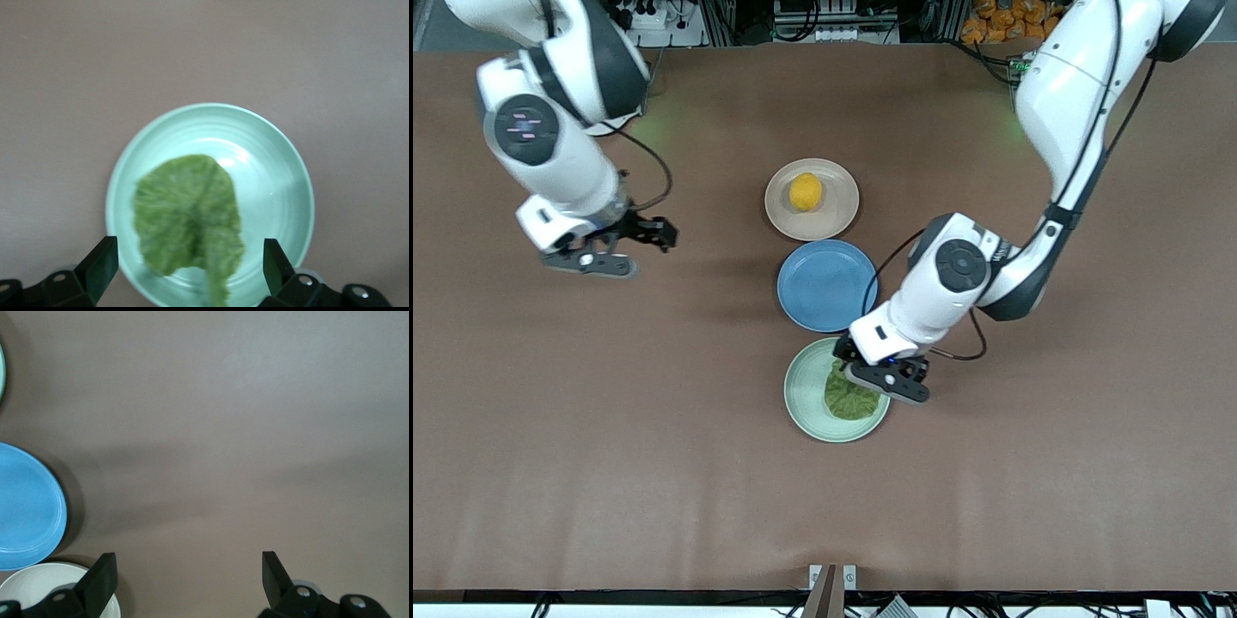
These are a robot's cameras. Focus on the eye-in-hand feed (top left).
What's the remaining forward stroke to the lettuce at <188, 215>? No need to be exact. Tell me briefly. -> Looks like 0.07 m.
What's the remaining forward stroke to the mint plate at <284, 191>? No need to be exact. Tell me briefly. -> Looks like 0.11 m.
In this wrist-cam shot, is the mint plate at <284, 191> right of the fingers? (Y/N) -> Y
